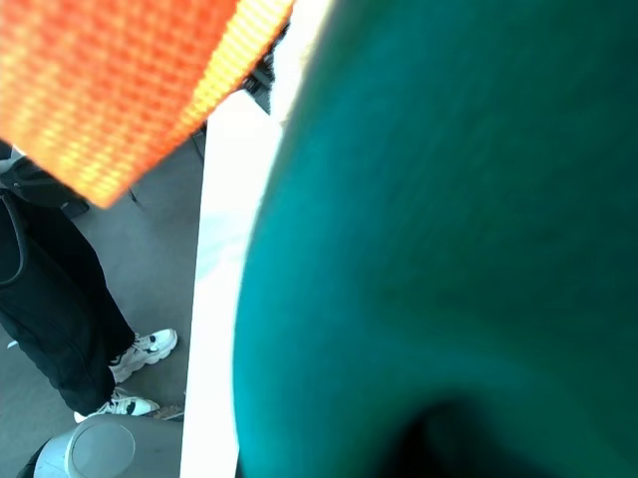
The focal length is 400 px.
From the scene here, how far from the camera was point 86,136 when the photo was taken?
8.3 centimetres

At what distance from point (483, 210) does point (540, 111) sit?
0.017 m

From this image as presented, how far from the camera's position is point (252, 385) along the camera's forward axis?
0.070 metres

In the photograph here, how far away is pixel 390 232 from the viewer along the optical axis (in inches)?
2.43

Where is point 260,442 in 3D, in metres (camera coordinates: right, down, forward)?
(-0.009, 0.034, 0.065)

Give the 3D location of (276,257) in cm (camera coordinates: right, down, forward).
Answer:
(-0.6, 0.3, 6.4)

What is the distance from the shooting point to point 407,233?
0.062m

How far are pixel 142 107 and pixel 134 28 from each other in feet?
0.051

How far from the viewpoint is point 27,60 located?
0.072 m

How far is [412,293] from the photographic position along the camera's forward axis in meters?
0.061

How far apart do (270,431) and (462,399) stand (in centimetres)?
3.1

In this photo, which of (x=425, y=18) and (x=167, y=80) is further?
(x=167, y=80)

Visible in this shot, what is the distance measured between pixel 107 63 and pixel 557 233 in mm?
85

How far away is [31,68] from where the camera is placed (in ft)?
0.239

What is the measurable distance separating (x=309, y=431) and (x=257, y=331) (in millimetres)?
18

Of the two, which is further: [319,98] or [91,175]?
[91,175]

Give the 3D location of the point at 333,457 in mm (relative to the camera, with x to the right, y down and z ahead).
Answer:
(3, 35, 62)

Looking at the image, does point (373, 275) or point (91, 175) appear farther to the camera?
point (91, 175)

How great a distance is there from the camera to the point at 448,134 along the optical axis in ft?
0.195

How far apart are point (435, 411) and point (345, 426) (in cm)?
1.5

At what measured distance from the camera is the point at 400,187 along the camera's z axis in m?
0.060
